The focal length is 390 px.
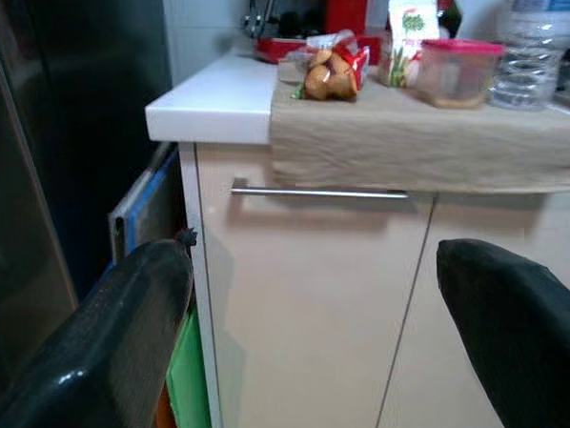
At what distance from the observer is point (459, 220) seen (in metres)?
0.478

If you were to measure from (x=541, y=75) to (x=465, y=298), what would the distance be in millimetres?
454

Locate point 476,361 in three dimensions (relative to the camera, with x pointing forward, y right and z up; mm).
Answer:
(83, 41, -32)

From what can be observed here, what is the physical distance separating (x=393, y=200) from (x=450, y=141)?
9.4 cm

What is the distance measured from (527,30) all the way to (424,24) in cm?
12.3

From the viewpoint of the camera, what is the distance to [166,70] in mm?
858

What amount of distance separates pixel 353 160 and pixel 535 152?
0.190 m

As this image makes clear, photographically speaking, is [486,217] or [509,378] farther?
[486,217]

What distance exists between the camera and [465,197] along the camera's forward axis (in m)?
0.460

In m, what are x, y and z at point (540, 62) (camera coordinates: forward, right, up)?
(0.427, 0.281, 0.166)

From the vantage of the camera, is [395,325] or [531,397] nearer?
[531,397]

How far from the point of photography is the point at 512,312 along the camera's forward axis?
0.070 metres

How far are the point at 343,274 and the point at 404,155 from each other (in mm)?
188

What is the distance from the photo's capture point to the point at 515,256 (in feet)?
0.264

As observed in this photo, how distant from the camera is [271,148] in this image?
0.429 meters

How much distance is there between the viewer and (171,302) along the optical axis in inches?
3.35

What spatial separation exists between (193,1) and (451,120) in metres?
0.683

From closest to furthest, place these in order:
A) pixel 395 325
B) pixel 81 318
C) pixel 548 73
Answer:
1. pixel 81 318
2. pixel 548 73
3. pixel 395 325

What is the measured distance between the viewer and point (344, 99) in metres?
0.453

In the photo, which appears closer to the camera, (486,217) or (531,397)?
(531,397)

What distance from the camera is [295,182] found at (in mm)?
446

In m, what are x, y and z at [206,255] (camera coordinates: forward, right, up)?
(0.517, -0.104, -0.056)

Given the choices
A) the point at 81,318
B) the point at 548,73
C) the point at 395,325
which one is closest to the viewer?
the point at 81,318
